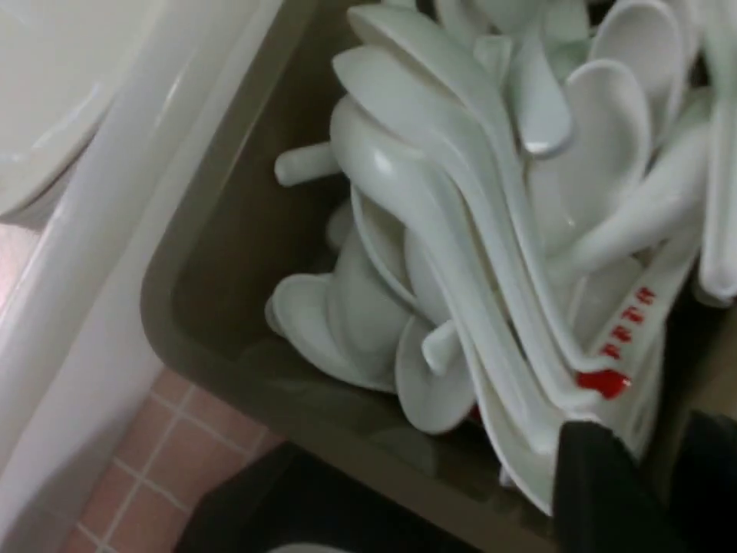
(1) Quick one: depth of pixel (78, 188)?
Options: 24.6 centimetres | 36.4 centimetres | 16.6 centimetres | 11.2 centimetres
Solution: 24.6 centimetres
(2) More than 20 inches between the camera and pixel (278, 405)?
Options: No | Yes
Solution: No
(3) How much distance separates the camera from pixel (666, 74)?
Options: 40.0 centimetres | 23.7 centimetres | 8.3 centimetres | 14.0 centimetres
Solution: 23.7 centimetres
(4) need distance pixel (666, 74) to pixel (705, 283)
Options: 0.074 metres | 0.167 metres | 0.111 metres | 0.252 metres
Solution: 0.074 metres
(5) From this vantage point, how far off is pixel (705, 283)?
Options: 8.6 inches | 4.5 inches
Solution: 8.6 inches
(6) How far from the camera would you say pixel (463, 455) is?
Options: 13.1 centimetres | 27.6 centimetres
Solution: 27.6 centimetres
